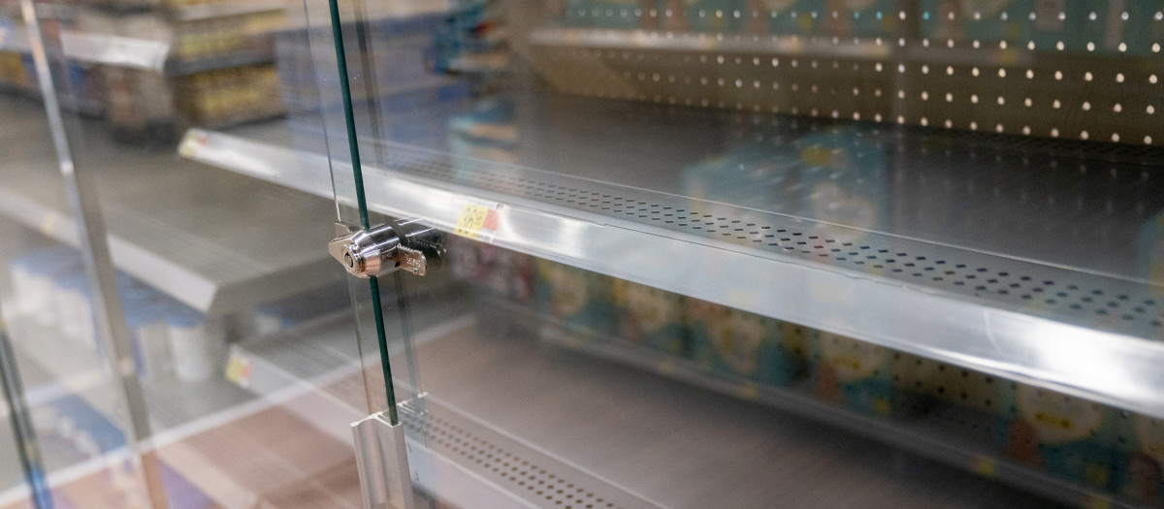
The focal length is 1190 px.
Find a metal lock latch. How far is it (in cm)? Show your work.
Location: (388, 249)
Endpoints: (327, 250), (443, 246)
Size in pixels = sqrt((443 - 327)**2 + (250 - 246)**2) = 116 px
Actual size ~ 6.0 cm
Depth = focal length * actual size / size in pixels = 1190 * 6.0 / 116 = 61.6 cm
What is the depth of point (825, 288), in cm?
49.2
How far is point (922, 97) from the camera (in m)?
0.72
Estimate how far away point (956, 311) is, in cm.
46.4
